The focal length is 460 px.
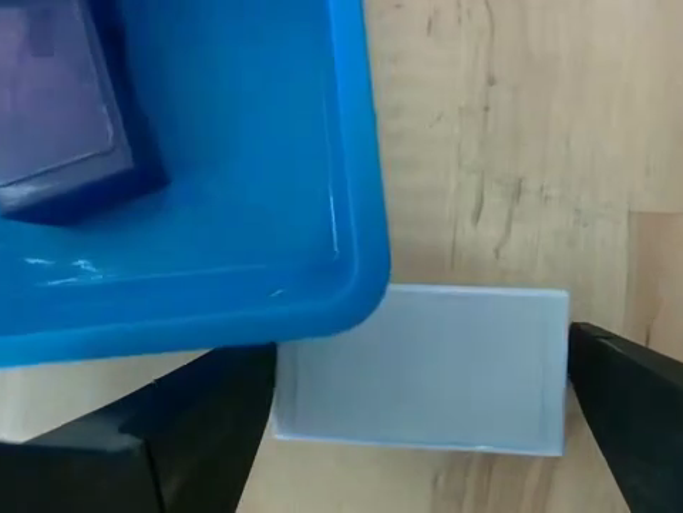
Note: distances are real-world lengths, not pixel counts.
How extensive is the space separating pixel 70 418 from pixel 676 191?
6.28 inches

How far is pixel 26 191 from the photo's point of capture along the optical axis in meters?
0.11

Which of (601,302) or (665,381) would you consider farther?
(601,302)

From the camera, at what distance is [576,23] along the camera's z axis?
10.7cm

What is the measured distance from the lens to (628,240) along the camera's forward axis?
0.10 meters

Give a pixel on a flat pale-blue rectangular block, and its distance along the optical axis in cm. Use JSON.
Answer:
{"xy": [419, 371], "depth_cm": 9.9}

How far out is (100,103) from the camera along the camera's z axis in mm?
111

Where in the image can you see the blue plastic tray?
(209,285)

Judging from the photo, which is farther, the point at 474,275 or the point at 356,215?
the point at 474,275

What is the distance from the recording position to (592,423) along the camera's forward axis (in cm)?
9.1

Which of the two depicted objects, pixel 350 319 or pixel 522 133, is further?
pixel 522 133

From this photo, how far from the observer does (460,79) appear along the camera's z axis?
0.365 feet

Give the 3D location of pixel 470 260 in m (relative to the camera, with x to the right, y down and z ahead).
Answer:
(0.031, 0.001, 0.108)

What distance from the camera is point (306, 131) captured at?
0.12 m

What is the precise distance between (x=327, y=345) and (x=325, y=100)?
0.06 metres

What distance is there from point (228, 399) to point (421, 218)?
0.06m

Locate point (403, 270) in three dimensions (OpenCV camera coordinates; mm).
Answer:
(15, 3, 111)

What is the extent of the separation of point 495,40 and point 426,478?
107mm

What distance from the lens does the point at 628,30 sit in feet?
0.34
